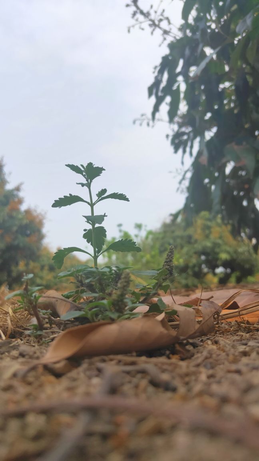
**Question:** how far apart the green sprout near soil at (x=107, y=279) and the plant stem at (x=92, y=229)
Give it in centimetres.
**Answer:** 4.5

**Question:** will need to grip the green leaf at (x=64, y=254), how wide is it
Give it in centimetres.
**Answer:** 1.3

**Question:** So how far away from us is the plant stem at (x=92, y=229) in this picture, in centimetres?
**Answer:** 41.7

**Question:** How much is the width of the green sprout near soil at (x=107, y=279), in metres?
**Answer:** 0.091

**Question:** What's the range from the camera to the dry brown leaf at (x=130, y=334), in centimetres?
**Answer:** 32.2

